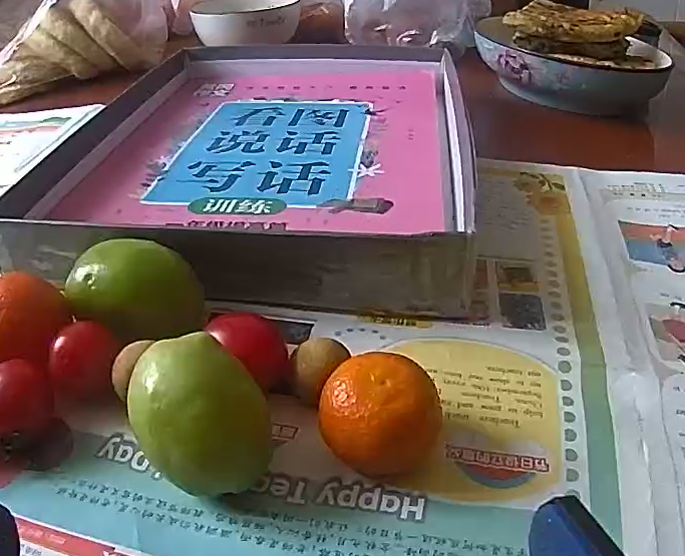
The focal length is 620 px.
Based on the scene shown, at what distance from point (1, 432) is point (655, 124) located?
20.50 inches

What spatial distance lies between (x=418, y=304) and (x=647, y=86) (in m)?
0.34

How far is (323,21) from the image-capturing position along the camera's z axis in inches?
25.01

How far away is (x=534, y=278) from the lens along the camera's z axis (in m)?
0.28

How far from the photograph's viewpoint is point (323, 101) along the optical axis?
45.3 cm

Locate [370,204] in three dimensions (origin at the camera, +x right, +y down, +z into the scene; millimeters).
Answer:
(15, -37, 315)

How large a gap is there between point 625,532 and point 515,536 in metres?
0.04

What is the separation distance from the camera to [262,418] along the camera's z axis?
175 millimetres

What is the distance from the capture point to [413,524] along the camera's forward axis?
174 mm

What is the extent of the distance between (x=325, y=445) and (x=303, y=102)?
31.7 centimetres

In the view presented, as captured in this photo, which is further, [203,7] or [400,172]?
[203,7]

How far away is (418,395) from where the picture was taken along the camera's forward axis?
7.11 inches

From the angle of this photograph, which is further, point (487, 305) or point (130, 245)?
point (487, 305)

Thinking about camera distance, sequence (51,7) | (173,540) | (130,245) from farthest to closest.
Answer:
1. (51,7)
2. (130,245)
3. (173,540)

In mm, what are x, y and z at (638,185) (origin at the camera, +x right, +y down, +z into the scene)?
(189, -61, 359)

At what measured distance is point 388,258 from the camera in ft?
0.78

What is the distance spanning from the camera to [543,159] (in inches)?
15.48

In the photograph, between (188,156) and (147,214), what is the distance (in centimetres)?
7.4

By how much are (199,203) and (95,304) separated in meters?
0.11

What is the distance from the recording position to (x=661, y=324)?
0.832ft

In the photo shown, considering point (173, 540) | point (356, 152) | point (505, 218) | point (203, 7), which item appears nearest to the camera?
point (173, 540)

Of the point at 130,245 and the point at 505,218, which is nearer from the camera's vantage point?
the point at 130,245

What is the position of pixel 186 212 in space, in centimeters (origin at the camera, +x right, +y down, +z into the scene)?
(-8.1, -3.5, 31.3)
